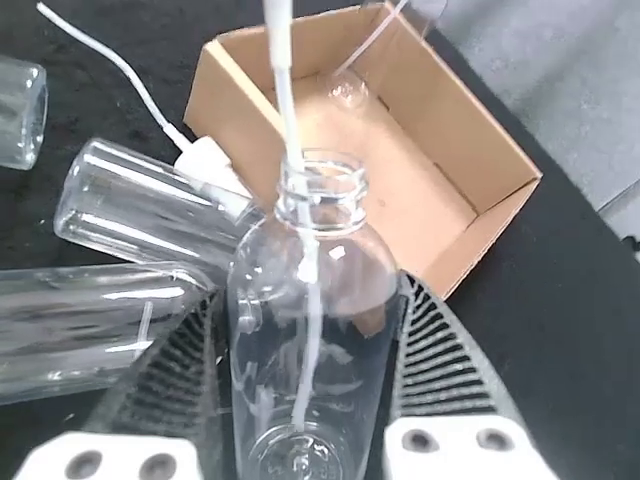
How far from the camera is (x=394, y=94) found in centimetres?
32.2

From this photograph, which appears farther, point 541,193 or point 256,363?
point 541,193

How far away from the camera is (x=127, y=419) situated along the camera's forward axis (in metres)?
0.084

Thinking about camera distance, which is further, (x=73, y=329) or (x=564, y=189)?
(x=564, y=189)

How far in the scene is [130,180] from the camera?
184 mm

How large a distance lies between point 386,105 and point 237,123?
15.1cm

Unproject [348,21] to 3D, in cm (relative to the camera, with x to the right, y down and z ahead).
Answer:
(2.2, -13.7, 29.3)

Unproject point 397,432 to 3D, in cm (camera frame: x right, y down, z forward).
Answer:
(1.4, 3.5, 8.0)

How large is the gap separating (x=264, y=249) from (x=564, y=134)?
570mm

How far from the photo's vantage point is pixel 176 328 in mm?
109

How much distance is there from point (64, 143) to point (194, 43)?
11.2 cm

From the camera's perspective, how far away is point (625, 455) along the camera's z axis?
0.907 feet

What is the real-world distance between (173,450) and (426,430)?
43mm

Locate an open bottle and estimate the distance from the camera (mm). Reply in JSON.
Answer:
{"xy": [311, 290], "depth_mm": 110}

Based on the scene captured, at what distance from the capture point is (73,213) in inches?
6.93

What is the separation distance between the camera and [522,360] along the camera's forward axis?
27.6cm

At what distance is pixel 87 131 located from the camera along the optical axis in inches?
8.66

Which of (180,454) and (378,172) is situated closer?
(180,454)
